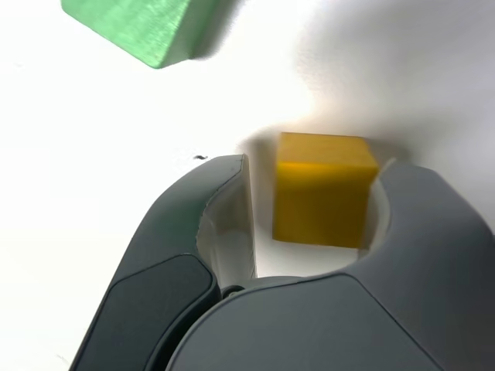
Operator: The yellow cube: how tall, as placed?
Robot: roughly 52 millimetres
